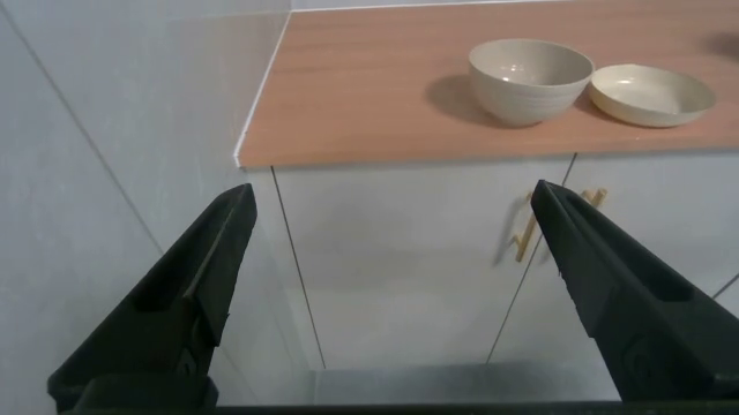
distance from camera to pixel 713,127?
17.3 inches

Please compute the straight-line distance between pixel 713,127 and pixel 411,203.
14.4 inches

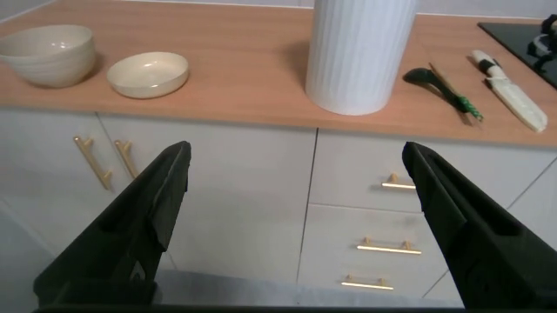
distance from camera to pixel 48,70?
17.3 inches

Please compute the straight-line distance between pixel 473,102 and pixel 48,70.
26.7 inches

